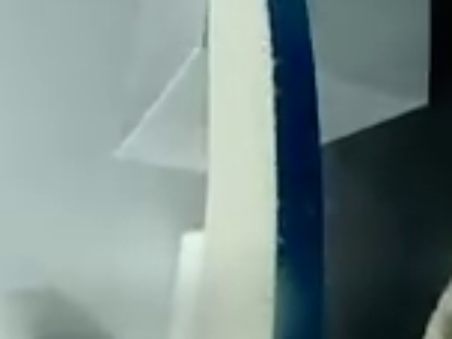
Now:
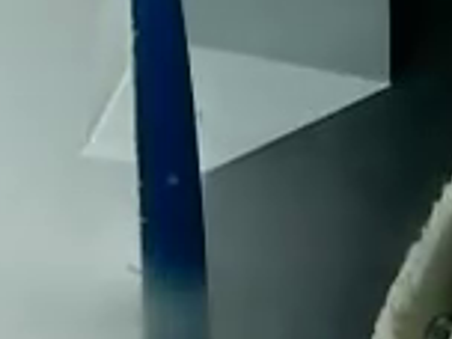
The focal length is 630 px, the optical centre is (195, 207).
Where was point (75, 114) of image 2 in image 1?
[103, 114]
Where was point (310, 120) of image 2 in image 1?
[346, 133]
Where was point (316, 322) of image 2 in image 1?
[344, 329]
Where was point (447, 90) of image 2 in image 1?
out of view
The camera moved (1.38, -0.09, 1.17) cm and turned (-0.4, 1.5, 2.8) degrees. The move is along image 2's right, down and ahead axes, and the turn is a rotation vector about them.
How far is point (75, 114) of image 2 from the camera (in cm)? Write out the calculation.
Same point in image 1: (103, 114)
Lens distortion: small
Corrected for the turn = (103, 114) rotated by (0.4, -1.5, -2.8) degrees = (81, 114)
Parallax in x = 81 - 75 = 6 px, too small to triangulate
Depth by eye: about 151.9 cm
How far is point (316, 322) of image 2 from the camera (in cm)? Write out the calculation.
Same point in image 1: (344, 329)
Lens distortion: too large to triangulate
Depth by eye: about 40.2 cm
